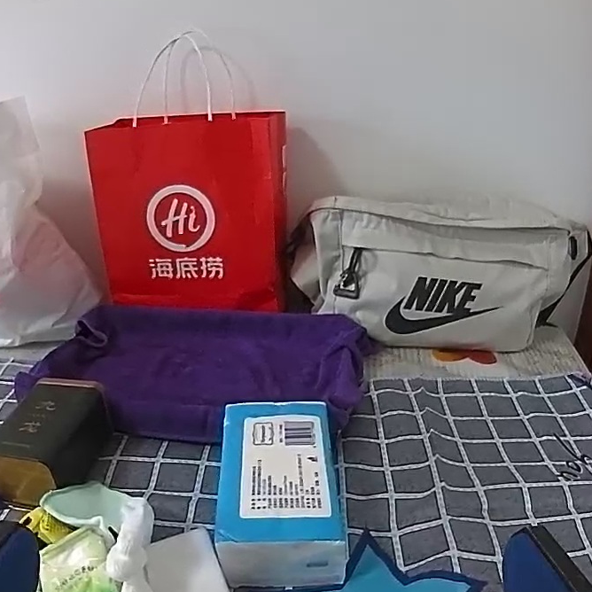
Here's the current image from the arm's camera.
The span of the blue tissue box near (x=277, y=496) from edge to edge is 9 cm.
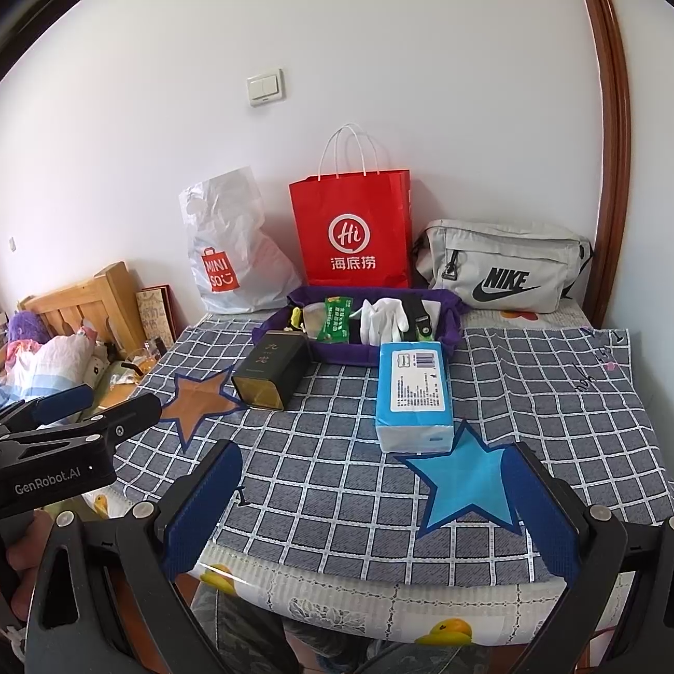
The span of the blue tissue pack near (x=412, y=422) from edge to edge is 9 cm.
